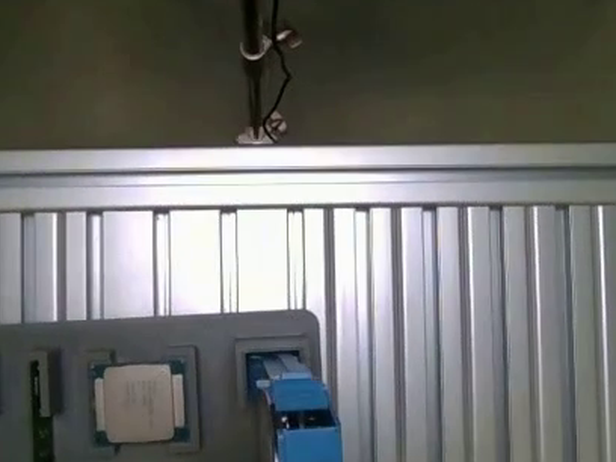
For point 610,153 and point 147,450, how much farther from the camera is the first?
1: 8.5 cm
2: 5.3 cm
2
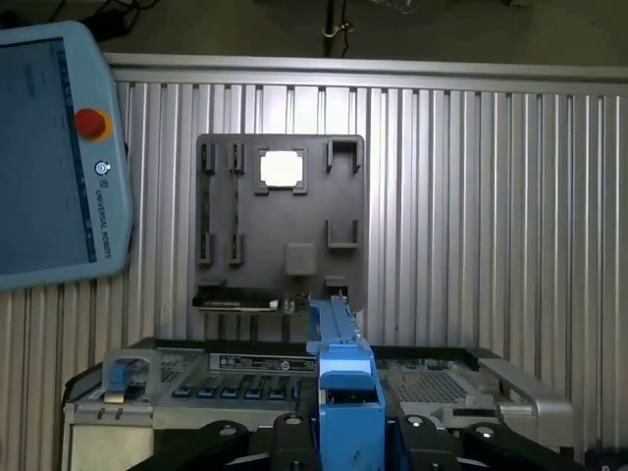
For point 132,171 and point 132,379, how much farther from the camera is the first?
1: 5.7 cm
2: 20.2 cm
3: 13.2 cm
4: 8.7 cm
3
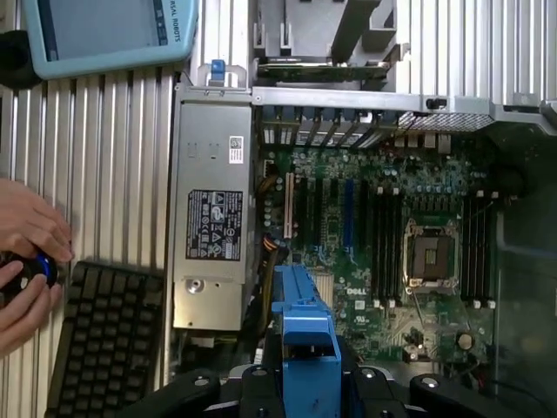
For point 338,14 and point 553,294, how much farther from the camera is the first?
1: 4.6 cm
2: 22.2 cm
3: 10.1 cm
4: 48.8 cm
3
